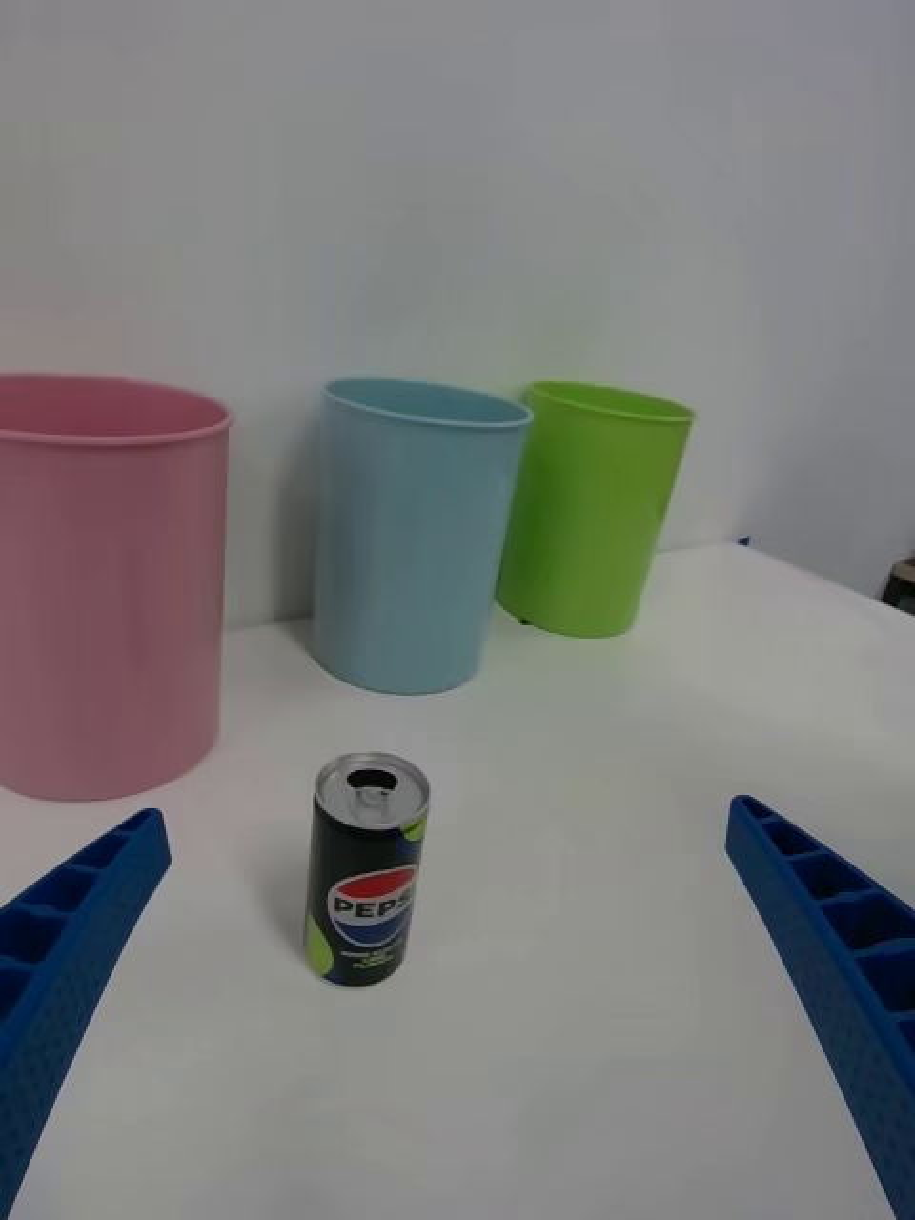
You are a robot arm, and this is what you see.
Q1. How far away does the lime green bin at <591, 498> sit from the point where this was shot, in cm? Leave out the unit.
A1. 68.6

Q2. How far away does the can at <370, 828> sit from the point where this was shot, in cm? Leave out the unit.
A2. 31.6

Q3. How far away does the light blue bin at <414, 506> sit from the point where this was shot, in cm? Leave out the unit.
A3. 53.3

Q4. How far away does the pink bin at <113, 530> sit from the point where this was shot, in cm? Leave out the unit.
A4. 38.0

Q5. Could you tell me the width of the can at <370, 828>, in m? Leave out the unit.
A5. 0.048

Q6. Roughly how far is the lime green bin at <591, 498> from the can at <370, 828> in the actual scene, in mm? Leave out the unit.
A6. 449

